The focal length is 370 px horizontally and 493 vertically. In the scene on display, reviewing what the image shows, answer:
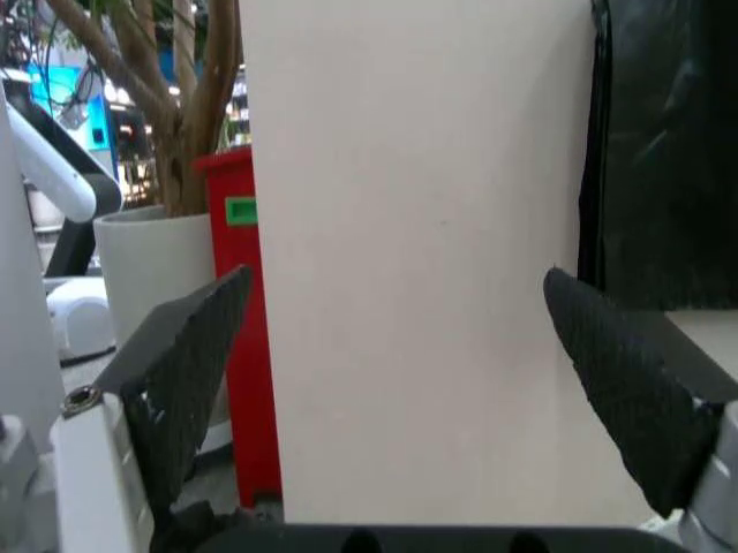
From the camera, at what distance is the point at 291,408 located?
1.987 ft

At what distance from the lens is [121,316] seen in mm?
811

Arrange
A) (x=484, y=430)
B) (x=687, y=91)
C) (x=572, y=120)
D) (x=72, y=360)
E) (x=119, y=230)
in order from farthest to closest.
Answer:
1. (x=72, y=360)
2. (x=119, y=230)
3. (x=484, y=430)
4. (x=572, y=120)
5. (x=687, y=91)

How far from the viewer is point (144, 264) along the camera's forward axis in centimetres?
76.2

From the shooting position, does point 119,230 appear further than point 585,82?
Yes

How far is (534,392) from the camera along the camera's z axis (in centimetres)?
53.5

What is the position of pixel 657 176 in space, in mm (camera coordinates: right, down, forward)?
(326, -88, 414)

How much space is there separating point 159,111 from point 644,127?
3.037 ft

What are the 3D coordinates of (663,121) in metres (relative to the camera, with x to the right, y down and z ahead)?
(0.320, -0.129, 0.398)

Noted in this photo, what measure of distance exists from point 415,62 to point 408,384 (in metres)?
0.339

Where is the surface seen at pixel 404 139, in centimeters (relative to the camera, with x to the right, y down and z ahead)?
(5.1, -14.2, 50.1)

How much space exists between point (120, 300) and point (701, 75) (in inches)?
39.10

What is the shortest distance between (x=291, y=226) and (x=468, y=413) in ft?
1.102

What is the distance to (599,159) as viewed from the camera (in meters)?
0.389

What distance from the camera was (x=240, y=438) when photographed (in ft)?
2.587

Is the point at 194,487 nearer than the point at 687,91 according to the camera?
No

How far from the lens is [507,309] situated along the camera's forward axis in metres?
0.519

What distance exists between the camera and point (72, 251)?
154.4 cm

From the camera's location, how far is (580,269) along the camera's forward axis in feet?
1.380

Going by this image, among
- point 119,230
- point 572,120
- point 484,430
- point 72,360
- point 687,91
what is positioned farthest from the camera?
point 72,360

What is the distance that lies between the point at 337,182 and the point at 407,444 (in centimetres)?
31.8

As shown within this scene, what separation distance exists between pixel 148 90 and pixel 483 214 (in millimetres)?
781

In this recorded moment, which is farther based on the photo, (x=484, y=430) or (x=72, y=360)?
(x=72, y=360)
